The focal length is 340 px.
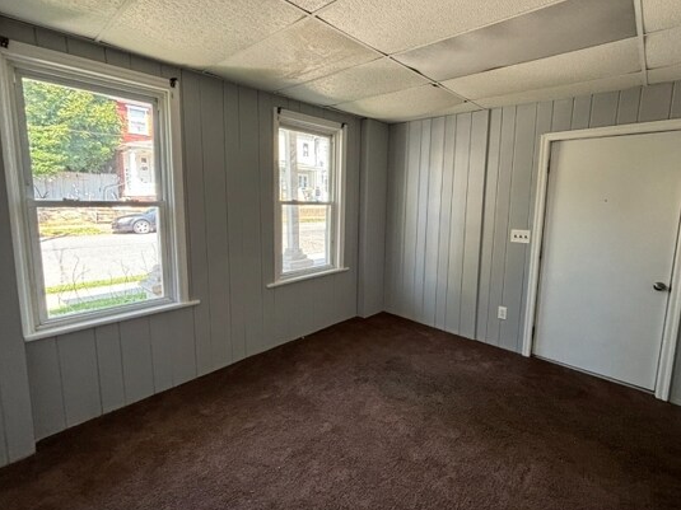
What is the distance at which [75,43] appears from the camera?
1979 mm

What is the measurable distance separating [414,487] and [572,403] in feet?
4.70

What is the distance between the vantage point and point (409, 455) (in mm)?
1915

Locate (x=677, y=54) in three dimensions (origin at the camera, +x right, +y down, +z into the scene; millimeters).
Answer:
(1857, -1108, 1692)

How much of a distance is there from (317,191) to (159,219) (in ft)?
4.83

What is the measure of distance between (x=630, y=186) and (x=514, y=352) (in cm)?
169

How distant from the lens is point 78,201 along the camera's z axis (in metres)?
2.11

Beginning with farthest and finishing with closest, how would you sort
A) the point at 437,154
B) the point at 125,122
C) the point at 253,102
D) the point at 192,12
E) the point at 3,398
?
the point at 437,154, the point at 253,102, the point at 125,122, the point at 3,398, the point at 192,12

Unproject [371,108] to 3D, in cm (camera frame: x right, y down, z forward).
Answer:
(30, -140, 316)

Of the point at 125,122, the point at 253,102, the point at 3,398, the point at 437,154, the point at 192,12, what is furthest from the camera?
the point at 437,154

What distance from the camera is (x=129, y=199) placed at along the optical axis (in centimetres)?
230

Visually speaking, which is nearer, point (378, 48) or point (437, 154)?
point (378, 48)

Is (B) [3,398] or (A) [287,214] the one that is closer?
(B) [3,398]

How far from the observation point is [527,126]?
2808mm

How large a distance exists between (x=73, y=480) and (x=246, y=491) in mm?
868

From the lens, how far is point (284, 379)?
2727 mm

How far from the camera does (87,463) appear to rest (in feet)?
6.34

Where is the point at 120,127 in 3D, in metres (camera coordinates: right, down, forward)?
(-1.38, -0.81, 2.23)

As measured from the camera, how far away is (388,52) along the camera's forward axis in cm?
192

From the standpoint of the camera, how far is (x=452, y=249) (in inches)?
136

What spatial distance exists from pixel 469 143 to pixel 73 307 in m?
3.35

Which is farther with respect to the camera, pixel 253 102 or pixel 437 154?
pixel 437 154

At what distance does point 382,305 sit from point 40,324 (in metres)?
3.10
